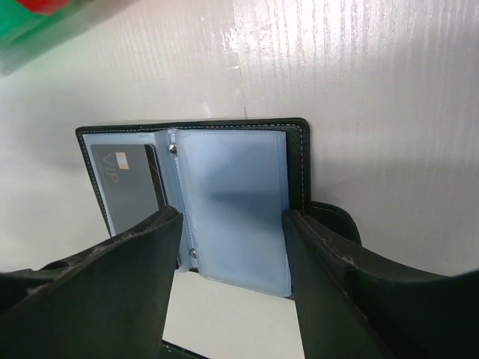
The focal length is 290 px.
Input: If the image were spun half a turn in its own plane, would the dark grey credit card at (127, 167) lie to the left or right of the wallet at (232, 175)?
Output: Right.
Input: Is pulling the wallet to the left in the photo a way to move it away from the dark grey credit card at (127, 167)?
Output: No.
